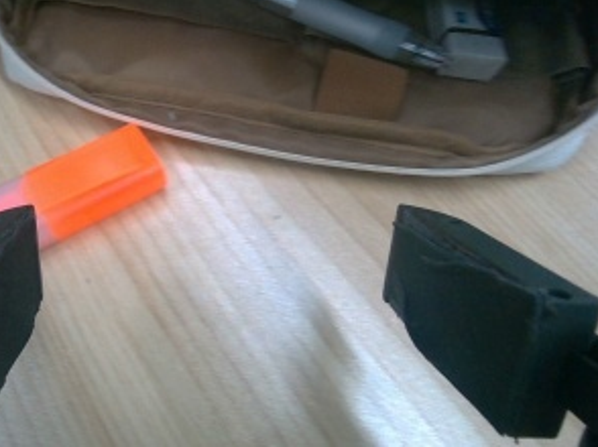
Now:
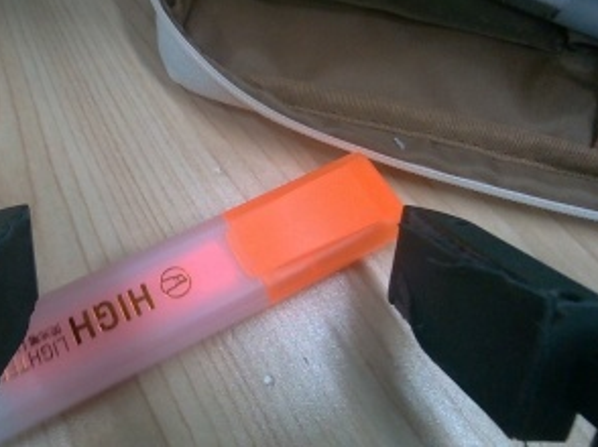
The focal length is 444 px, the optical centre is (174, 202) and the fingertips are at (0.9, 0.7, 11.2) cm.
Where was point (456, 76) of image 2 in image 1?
[224, 64]
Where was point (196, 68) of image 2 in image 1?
[22, 69]
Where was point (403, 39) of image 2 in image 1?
[187, 39]
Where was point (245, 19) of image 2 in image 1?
[70, 29]
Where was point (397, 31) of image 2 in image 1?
[184, 32]
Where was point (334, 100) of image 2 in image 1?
[126, 87]
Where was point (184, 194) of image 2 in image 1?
[11, 166]
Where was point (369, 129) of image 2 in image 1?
[153, 107]
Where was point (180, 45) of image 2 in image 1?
[10, 53]
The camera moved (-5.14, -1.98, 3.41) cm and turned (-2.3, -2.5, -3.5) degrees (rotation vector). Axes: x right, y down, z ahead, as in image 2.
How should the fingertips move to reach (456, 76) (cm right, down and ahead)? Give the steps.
Same point in image 1: (224, 64)
Lens distortion: small
With the camera's turn undone = (224, 64) rotated by (2.3, 2.5, 3.5) degrees = (254, 47)
Parallax in x = 254 − 456 = -202 px
Pixels from centre = 254 − 174 = 80 px
Depth = (focal length × move right − pixels from centre × move ahead) / parallax = (444 × (-5.14) − 80 × 3.41) / (-202) = (-2282.16 − 272.8) / (-202) = -2554.96 / (-202) = 12.6 cm
Right of the camera = (x − centre x) × depth / focal length = (456 − 174) × 12.6 / 444 = 8.0 cm
Down from the camera = (y − centre y) × depth / focal length = (76 − 202) × 12.6 / 444 = -3.6 cm
Offset = (right, down, depth) − fingertips = (8.0, -3.6, 12.6) − (0.9, 0.7, 11.2) = (7.1, -4.3, 1.4) cm
If I closed now, would that point be between the fingertips? no
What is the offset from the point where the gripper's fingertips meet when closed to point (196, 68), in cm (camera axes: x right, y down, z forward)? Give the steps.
Same point in image 1: (22, 69)
Lens distortion: small
With the camera's turn undone = (22, 69) rotated by (2.3, 2.5, 3.5) degrees = (50, 43)
Parallax in x = 50 − 196 = -146 px
Pixels from centre = 50 − 174 = -124 px
Depth = (focal length × move right − pixels from centre × move ahead) / parallax = (444 × (-5.14) − (-124) × 3.41) / (-146) = (-2282.16 − (-422.84)) / (-146) = -1859.32 / (-146) = 12.7 cm
Right of the camera = (x − centre x) × depth / focal length = (196 − 174) × 12.7 / 444 = 0.6 cm
Down from the camera = (y − centre y) × depth / focal length = (68 − 202) × 12.7 / 444 = -3.8 cm
Offset = (right, down, depth) − fingertips = (0.6, -3.8, 12.7) − (0.9, 0.7, 11.2) = (-0.3, -4.5, 1.5) cm
If I closed now, would that point be between the fingertips? no
